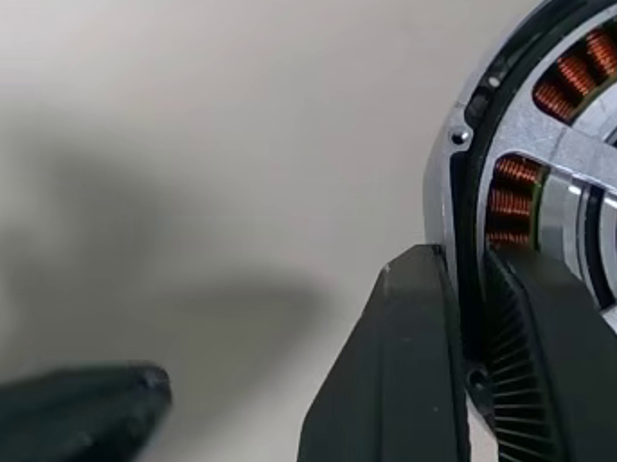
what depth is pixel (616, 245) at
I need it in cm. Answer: 9.4 centimetres
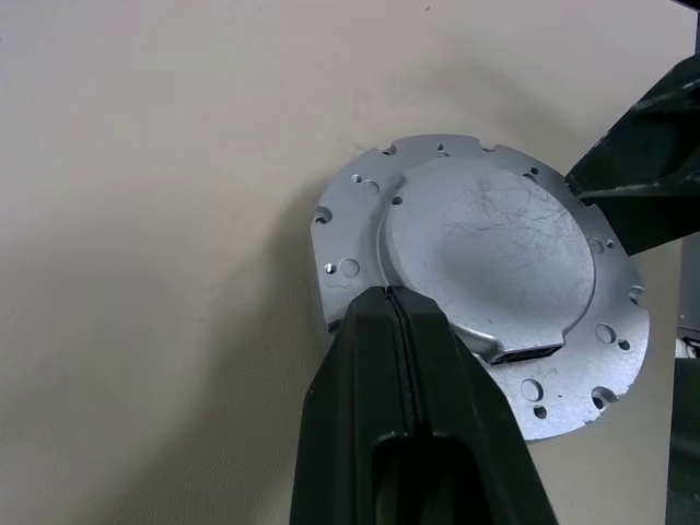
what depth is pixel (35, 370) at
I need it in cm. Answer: 11.1 centimetres
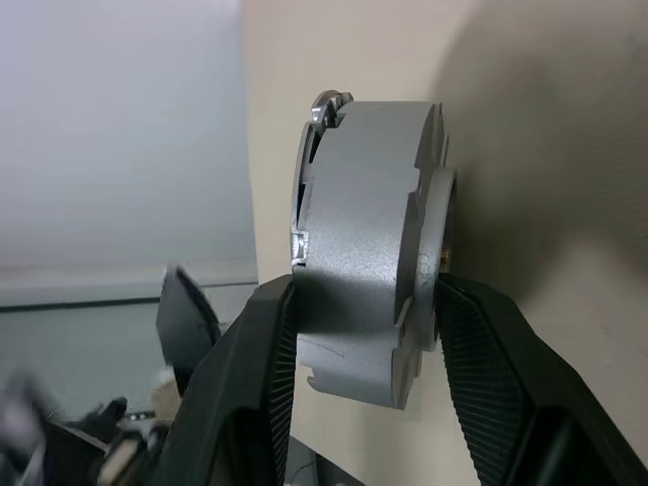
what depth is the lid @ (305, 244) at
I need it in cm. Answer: 9.1 centimetres
